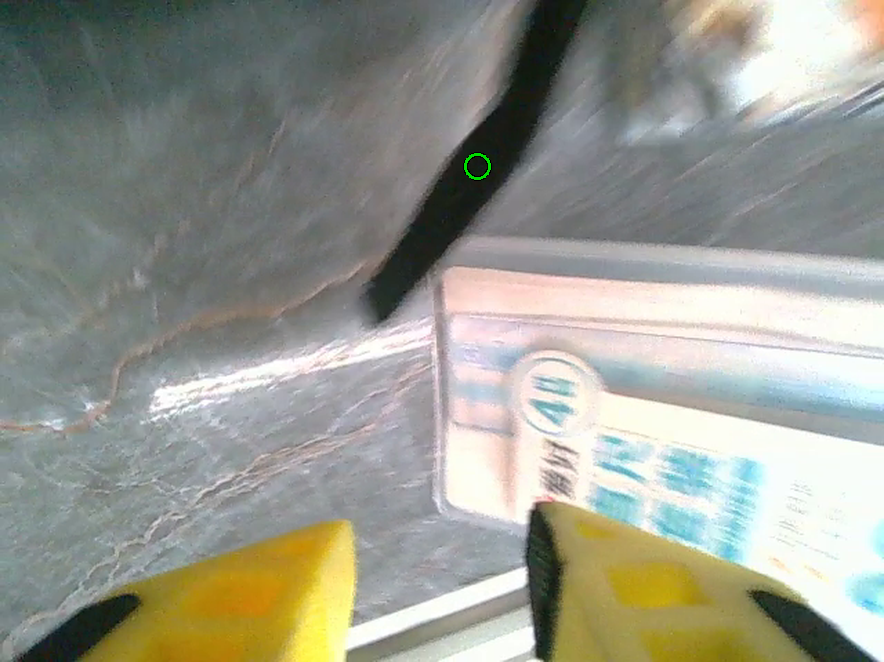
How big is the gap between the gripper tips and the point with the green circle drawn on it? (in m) 0.09 m.
